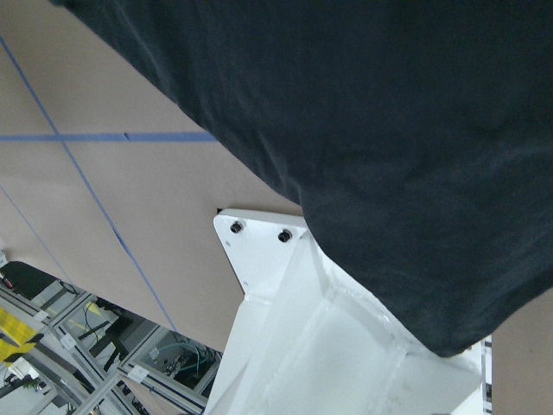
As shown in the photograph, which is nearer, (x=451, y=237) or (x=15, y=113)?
(x=451, y=237)

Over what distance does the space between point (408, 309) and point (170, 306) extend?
1.550ft

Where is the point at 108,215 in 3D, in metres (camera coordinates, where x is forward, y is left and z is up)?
(0.606, 0.256, -0.014)

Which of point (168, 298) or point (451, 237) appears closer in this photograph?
point (451, 237)

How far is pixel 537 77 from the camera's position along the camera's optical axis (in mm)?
188

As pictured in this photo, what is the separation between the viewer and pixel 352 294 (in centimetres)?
38.6

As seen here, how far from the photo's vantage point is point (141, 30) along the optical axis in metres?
0.326

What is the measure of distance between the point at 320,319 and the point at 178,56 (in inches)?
10.44

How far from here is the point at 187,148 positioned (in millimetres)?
403

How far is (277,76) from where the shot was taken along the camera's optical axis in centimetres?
27.3

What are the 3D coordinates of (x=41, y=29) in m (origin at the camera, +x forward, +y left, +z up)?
(0.424, 0.252, 0.188)

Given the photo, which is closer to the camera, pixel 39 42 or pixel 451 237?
pixel 451 237

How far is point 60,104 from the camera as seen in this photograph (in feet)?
1.623

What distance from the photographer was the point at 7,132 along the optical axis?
63.8 cm

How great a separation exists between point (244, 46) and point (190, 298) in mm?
447

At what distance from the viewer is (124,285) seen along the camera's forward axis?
75.5 cm

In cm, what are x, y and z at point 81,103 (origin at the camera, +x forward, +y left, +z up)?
(46.5, 22.8, 12.0)

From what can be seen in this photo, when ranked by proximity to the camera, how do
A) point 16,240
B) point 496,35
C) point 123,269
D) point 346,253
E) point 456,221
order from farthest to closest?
point 16,240 > point 123,269 > point 346,253 > point 456,221 > point 496,35

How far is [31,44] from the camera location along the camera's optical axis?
0.451 meters

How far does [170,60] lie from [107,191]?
0.296 m

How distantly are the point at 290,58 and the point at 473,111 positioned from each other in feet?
0.383

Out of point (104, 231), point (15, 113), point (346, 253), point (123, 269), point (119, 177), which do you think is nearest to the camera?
point (346, 253)

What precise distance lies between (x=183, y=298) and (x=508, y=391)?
0.461m
